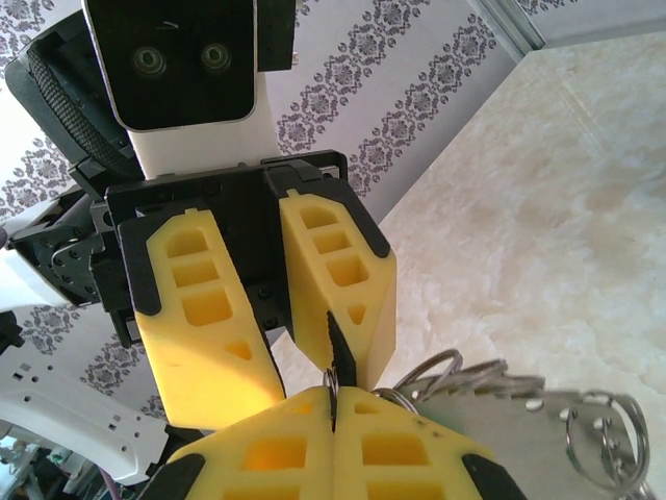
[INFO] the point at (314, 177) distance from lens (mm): 143
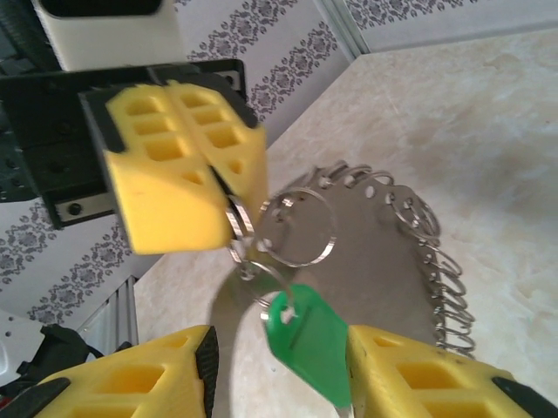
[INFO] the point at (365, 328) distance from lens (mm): 86
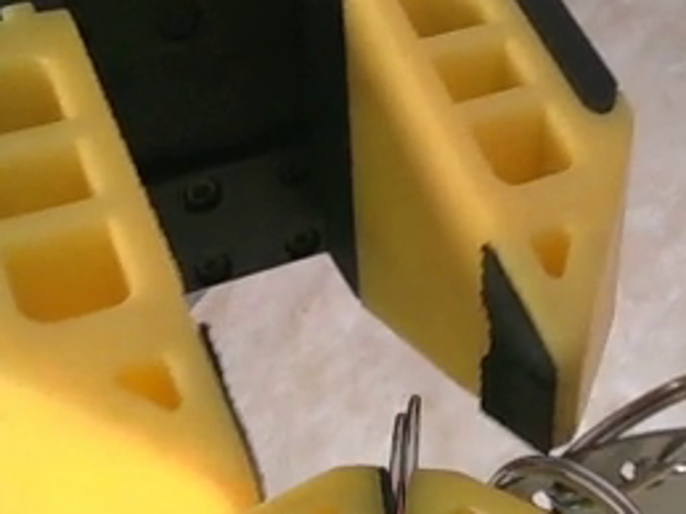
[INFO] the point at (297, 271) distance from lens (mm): 679
